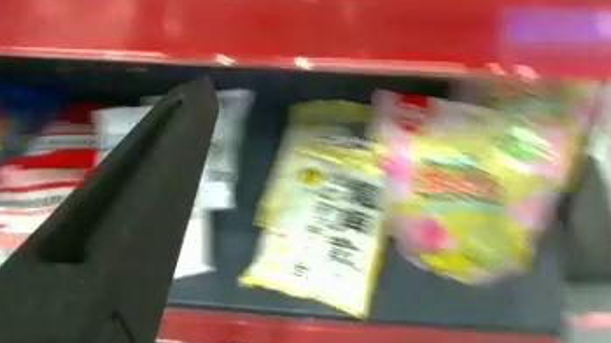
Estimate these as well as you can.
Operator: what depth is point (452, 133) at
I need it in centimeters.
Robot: About 50.2 centimeters from the camera.
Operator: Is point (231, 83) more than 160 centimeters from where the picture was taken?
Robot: No.
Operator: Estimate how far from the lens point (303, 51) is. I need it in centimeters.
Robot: 27.7 centimeters from the camera.
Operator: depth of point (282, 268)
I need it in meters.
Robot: 0.622 meters.
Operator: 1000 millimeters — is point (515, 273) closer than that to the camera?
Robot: Yes.
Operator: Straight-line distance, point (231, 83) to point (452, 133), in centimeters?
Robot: Roughly 36.1 centimeters in a straight line.
